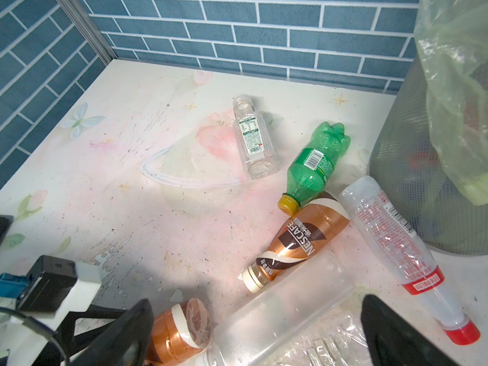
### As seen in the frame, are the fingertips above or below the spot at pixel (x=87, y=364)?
Above

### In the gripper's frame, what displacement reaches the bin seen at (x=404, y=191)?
0.192 m to the right / 0.037 m down / 0.172 m forward

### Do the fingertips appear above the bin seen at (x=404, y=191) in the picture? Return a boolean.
False

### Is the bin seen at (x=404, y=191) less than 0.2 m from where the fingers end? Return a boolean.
False

